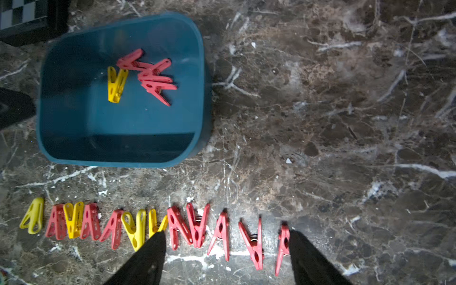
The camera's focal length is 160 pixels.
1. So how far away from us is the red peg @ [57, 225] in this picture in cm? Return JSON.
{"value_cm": 27.5}
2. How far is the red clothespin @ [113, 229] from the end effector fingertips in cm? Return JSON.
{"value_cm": 24.4}
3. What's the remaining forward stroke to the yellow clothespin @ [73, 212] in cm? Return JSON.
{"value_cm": 13.0}
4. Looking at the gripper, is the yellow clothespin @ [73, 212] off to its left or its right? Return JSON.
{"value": "left"}
